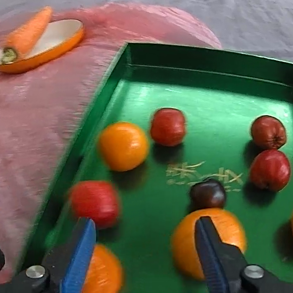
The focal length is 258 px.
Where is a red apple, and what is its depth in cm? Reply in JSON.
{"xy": [94, 204], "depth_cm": 16.5}
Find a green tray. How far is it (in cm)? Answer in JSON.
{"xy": [219, 54], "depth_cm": 26.7}
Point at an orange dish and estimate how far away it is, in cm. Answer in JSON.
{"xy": [52, 49], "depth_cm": 34.1}
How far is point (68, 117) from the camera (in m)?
0.24
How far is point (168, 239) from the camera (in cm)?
17.2
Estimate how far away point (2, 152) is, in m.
0.23
